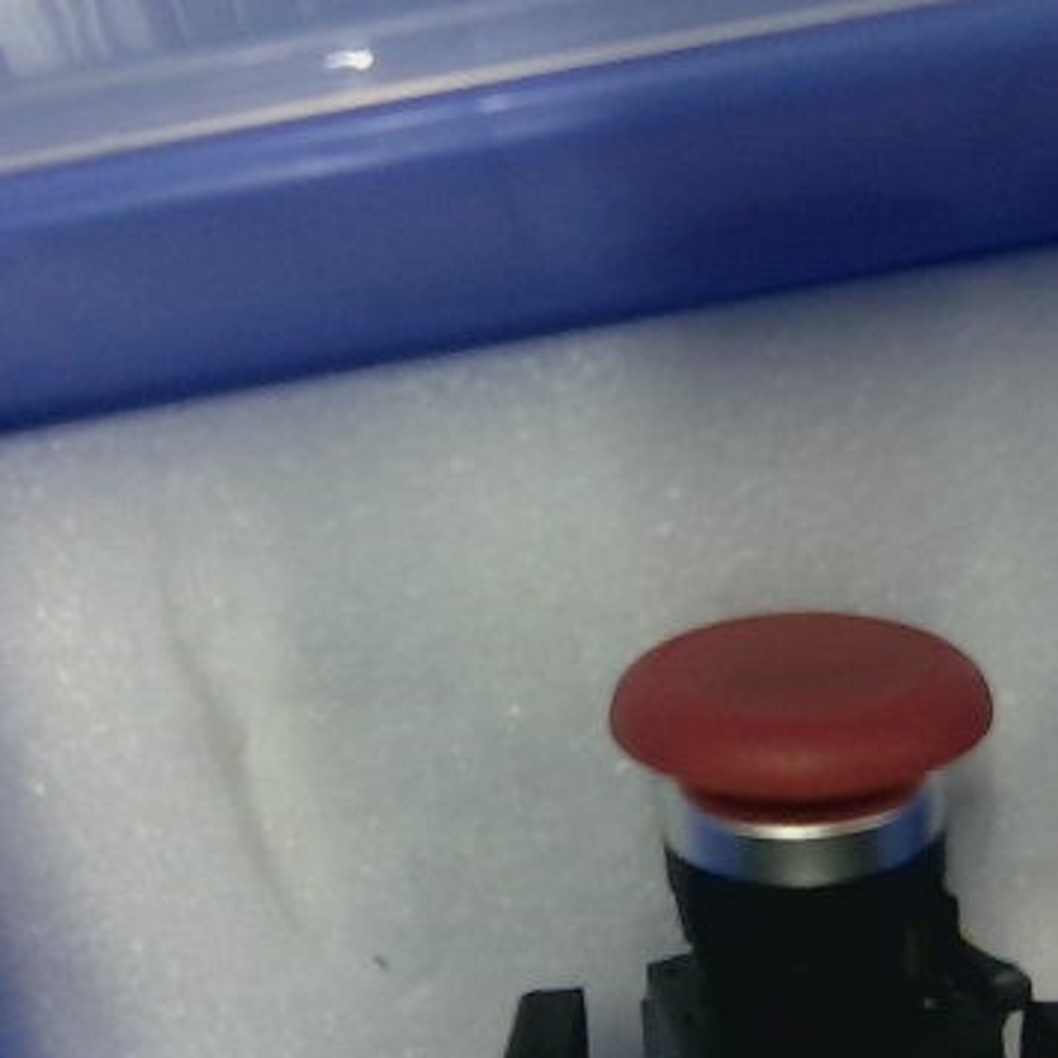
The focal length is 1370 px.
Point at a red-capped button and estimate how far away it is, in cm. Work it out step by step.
Pixel: (816, 715)
Edges: (611, 717), (991, 717)
Apparent span = 991 - 611 = 380 px
Real span ≈ 3.9 cm
Distance = focal length * real span / apparent span = 1370 * 3.9 / 380 = 14.1 cm
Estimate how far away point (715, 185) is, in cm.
11.9
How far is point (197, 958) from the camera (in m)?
0.161
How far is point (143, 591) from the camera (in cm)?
14.9
